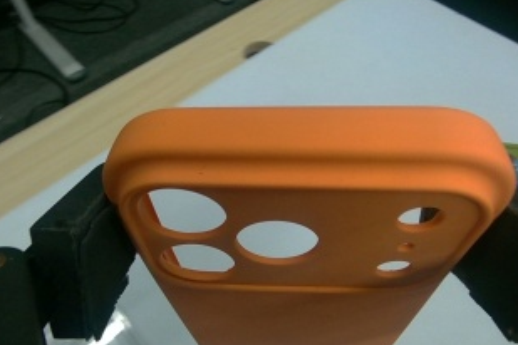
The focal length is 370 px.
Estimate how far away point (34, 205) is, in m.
0.324
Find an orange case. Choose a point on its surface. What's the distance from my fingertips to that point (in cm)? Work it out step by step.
Where the fingertips would meet: at (284, 176), depth ≈ 11.4 cm
Orange case: at (327, 168), depth ≈ 5.7 cm
Forward = object depth - fingertip depth = 5.7 - 11.4 = -5.7 cm
Right of the fingertips ≈ 0.2 cm
Down from the fingertips ≈ -0.5 cm
Distance = √(forward² + right² + down²) = √((-5.7)² + 0.2² + (-0.5)²) = 5.7 cm
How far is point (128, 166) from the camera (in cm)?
6.2
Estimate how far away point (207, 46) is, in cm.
47.8
